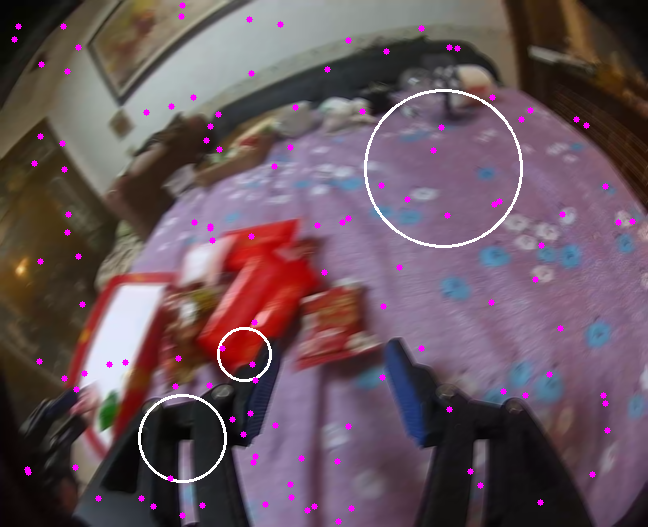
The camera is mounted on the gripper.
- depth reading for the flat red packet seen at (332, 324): 0.161 m.
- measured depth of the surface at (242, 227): 0.314 m.
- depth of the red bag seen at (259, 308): 0.180 m.
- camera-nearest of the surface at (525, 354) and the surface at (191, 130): The surface at (525, 354).
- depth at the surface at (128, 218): 1.032 m.
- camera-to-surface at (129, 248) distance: 1.626 m.
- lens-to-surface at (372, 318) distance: 0.177 m.
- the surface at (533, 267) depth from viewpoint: 0.148 m.
